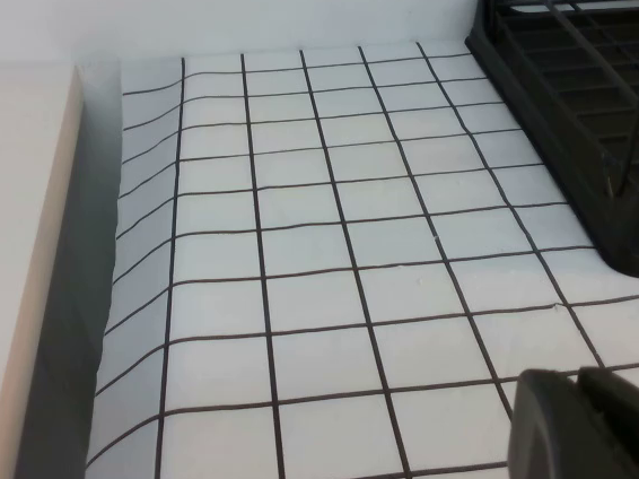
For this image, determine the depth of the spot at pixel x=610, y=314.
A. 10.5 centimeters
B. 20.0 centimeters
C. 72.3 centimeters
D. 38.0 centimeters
D.
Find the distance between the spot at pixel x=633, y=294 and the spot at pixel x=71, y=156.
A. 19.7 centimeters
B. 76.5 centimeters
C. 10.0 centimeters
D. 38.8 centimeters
D.
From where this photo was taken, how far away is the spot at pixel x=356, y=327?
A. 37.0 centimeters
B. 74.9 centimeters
A.
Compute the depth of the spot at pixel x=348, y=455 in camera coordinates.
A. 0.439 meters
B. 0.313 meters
B.
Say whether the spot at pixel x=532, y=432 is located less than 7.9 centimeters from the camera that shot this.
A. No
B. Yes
A.
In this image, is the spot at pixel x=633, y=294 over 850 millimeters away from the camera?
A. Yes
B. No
B.
